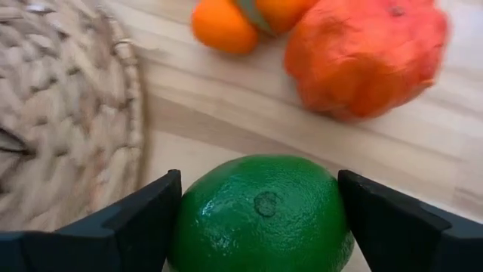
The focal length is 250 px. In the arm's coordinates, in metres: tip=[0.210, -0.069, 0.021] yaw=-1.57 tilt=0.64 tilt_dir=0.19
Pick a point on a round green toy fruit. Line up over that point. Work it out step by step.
Round green toy fruit: at (262, 223)
Spot straight below the gripper: (264, 178)
Offset right in the picture: about 0.000 m
Offset up in the picture: about -0.017 m
Picture right, in the arm's axes = (cos(yaw), sin(yaw)) = (cos(-1.57), sin(-1.57)) = (0.001, -1.000)
Picture up, in the arm's axes = (-sin(yaw), cos(yaw)) = (1.000, 0.001)
Move = offset right * picture right + offset up * picture up = 0.000 * (0.001, -1.000) + (-0.017) * (1.000, 0.001) = (-0.017, 0.000) m
New position = tip + move = (0.210, -0.069) + (-0.017, 0.000) = (0.193, -0.069) m
Length of the move = sqrt((-0.017)^2 + 0.000^2) = 0.017 m
Lined up to begin with (within 0.02 m)? 0.017 < 0.02, so yes
